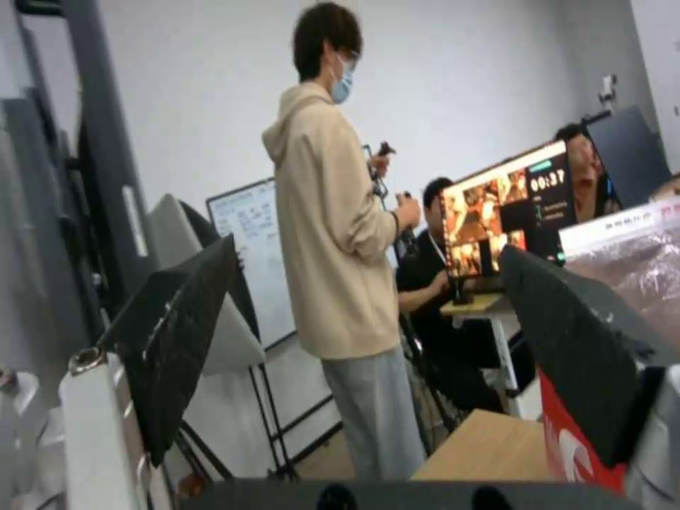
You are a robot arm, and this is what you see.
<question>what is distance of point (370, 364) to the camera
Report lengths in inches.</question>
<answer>Somewhere near 43.2 inches.</answer>
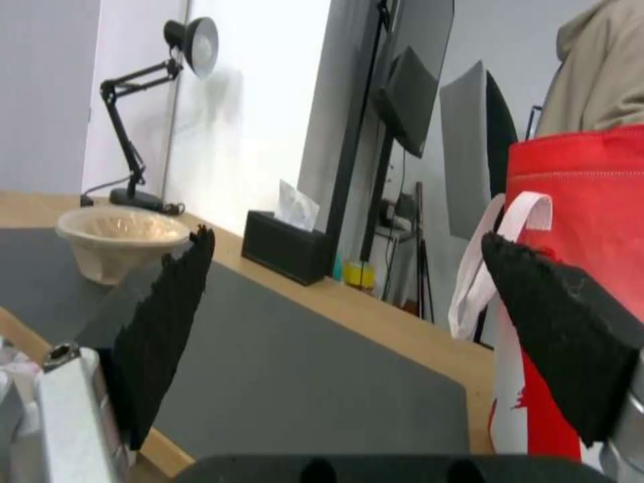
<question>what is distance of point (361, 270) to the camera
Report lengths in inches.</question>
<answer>Somewhere near 50.9 inches.</answer>
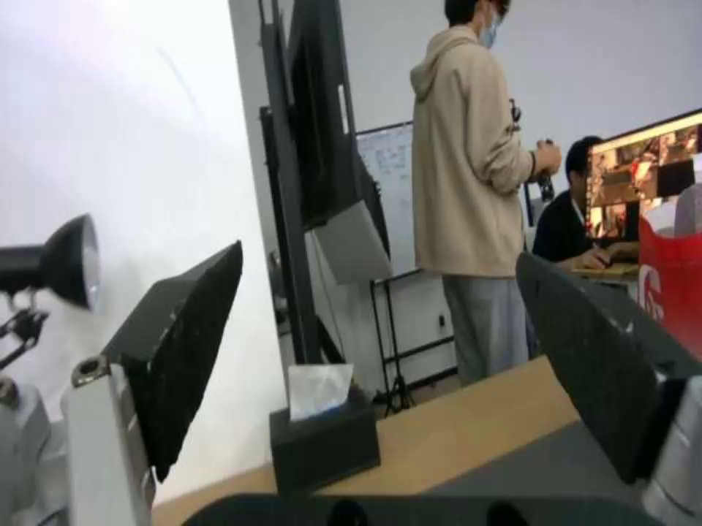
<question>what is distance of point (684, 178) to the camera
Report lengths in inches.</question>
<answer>Somewhere near 53.5 inches.</answer>
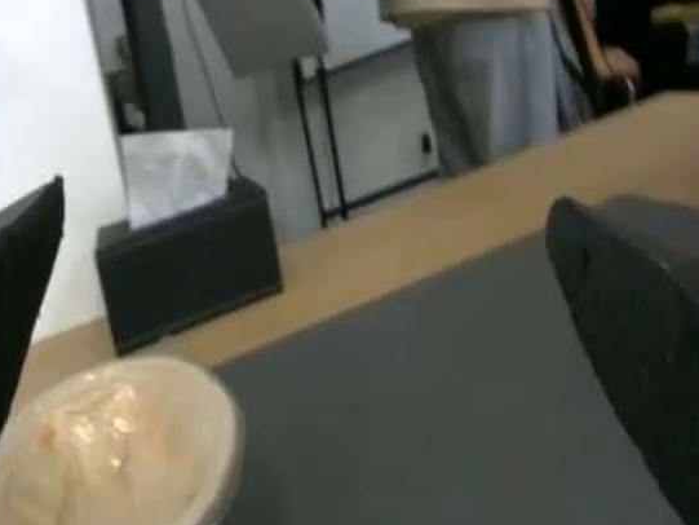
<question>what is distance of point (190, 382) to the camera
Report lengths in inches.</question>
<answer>Somewhere near 16.2 inches.</answer>
